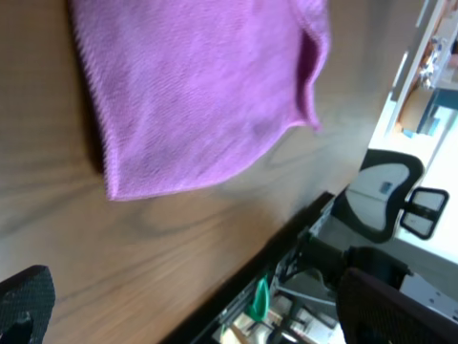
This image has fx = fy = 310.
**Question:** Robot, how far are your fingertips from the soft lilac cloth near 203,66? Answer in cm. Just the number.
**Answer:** 14.4

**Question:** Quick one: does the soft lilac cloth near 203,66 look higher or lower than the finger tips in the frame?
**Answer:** higher

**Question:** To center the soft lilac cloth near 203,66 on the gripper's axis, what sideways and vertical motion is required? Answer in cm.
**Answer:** 0.8 right, 4.6 up

